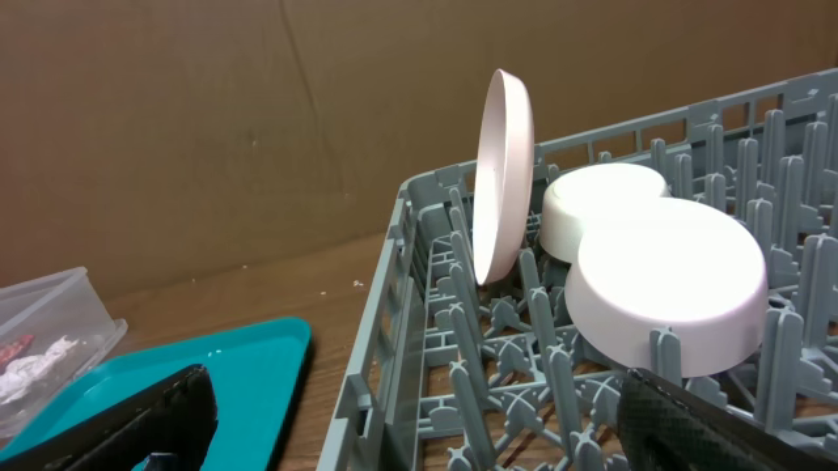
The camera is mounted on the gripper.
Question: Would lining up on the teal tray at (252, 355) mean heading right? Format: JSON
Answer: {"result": false}

